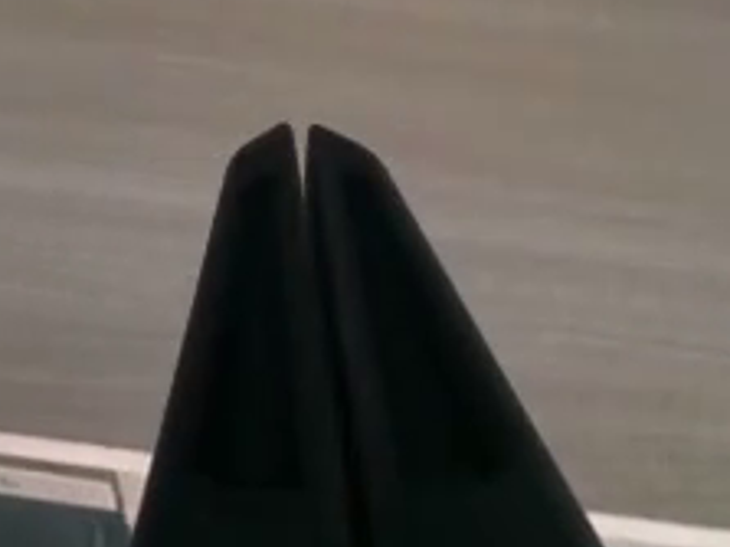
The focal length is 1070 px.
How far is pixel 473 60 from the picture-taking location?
55.7cm

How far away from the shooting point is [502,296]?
496 mm

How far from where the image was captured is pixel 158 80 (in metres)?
0.521

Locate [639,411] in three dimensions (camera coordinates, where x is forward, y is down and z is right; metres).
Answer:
(0.484, 0.059, 0.116)

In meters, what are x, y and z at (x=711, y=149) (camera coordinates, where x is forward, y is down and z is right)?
(0.556, -0.063, 0.169)

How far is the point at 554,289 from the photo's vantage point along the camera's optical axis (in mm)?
503

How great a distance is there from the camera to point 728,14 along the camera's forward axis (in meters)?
0.599

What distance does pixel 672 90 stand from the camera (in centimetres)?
56.9

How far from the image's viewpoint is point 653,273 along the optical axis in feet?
1.692

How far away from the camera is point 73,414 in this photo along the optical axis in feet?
1.425

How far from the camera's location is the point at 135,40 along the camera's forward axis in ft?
1.738

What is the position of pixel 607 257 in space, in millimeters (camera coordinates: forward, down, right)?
(516, -8, 110)
